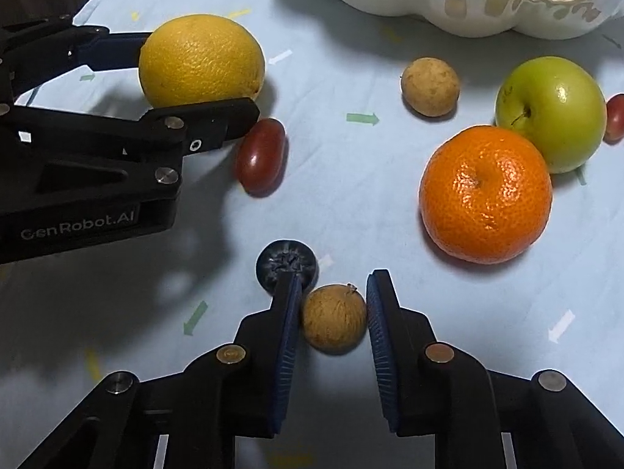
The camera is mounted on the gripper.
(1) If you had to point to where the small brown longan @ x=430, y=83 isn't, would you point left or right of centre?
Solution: Left.
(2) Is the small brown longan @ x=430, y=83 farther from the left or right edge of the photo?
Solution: Left.
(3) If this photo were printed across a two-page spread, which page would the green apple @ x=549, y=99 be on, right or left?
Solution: Right.
